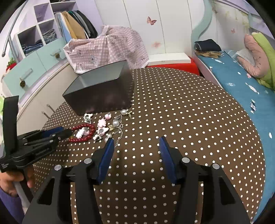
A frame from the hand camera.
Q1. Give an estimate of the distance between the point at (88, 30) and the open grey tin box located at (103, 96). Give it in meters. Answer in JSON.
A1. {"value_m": 1.340}

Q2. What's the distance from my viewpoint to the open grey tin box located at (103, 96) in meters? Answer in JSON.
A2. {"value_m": 0.189}

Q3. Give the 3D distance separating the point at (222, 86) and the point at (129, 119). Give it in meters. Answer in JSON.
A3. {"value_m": 0.808}

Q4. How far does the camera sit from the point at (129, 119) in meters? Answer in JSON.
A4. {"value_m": 0.190}

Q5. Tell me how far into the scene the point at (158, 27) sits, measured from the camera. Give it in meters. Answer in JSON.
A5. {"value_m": 1.005}

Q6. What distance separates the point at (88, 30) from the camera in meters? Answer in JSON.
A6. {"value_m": 0.904}

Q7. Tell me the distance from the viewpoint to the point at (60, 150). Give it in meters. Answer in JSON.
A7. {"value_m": 0.182}

